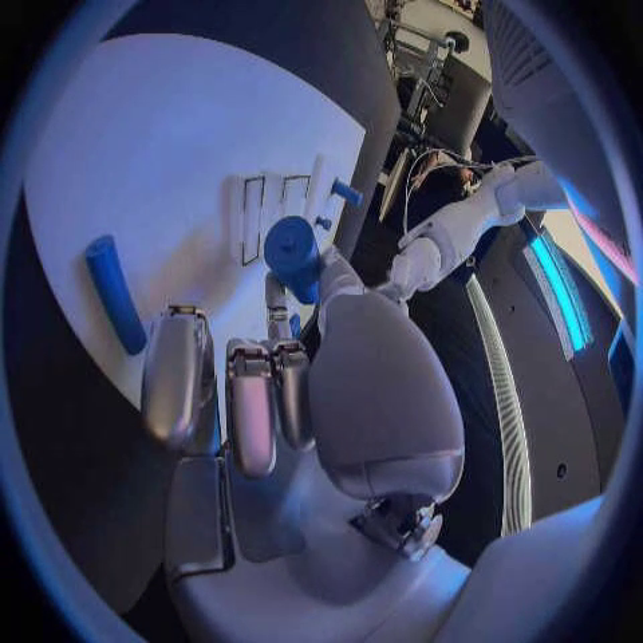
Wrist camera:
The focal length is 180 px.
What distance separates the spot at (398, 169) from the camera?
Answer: 46.4 inches.
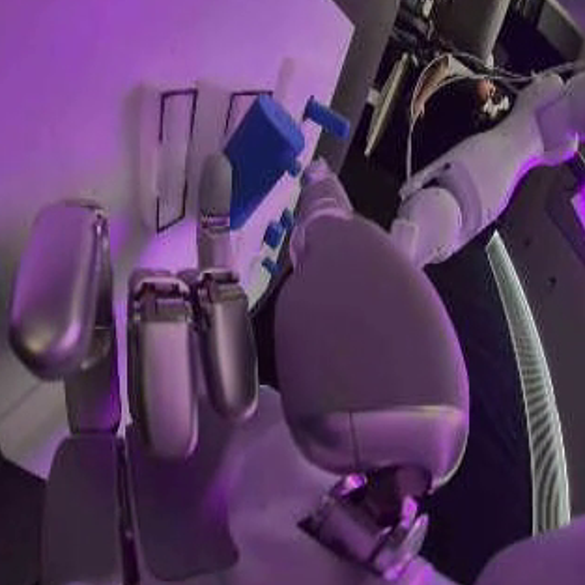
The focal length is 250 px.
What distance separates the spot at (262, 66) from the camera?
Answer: 5.1 inches.
